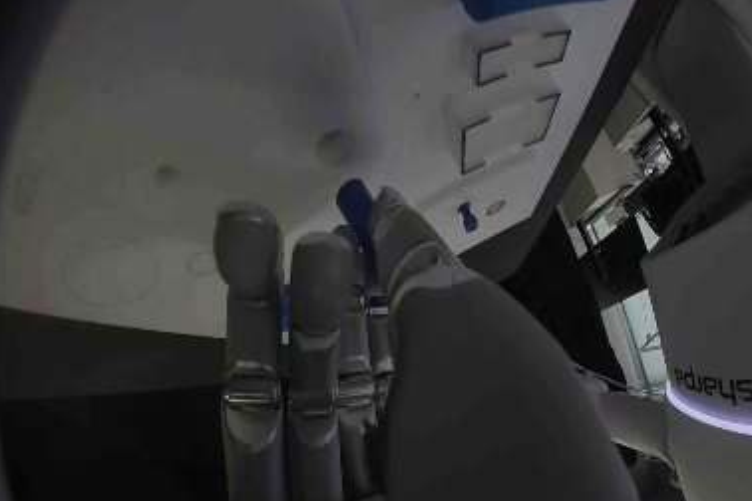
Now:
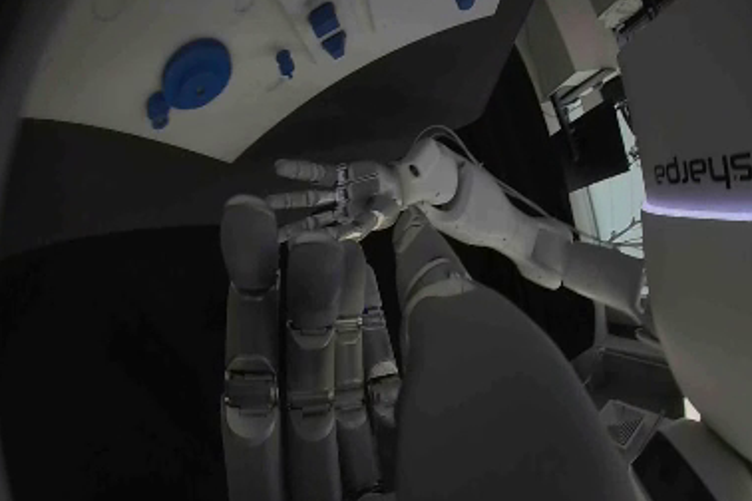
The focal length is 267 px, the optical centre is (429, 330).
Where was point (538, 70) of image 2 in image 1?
[563, 200]
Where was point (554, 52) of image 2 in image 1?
[577, 182]
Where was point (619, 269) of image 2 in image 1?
[652, 418]
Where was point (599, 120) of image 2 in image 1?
[624, 238]
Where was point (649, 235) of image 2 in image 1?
[673, 414]
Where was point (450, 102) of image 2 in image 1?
[491, 273]
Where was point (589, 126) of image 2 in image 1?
[615, 246]
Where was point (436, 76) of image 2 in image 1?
[480, 262]
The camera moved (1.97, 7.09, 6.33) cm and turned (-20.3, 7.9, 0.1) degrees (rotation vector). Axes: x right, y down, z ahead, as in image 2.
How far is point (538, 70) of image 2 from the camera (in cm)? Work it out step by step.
Same point in image 1: (563, 200)
Lens distortion: too large to triangulate
Depth by eye ≈ 124.4 cm
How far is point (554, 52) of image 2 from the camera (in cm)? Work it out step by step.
Same point in image 1: (577, 182)
Lens distortion: too large to triangulate
Depth by eye ≈ 106.6 cm
